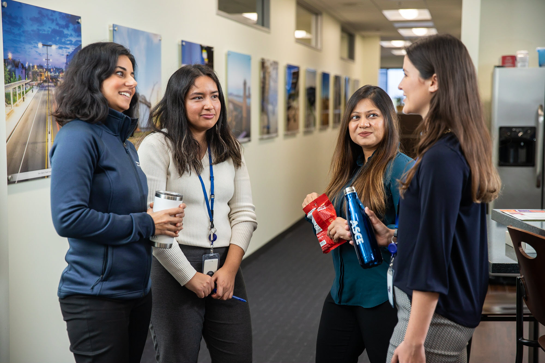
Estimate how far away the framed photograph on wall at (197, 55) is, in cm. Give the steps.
Edge pixels: (181, 54), (213, 54)
True size ≈ 25.4 cm
Size in the image = 213 - 181 = 32 px
Focal length ≈ 480 px
Depth = focal length * true size / size in the image = 480 * 25.4 / 32 = 381.0 cm
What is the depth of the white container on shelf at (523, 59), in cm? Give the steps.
Edge pixels: (522, 50), (522, 67)
True size ≈ 16.6 cm
Size in the image = 67 - 50 = 17 px
Depth = focal length * true size / size in the image = 480 * 16.6 / 17 = 468.7 cm
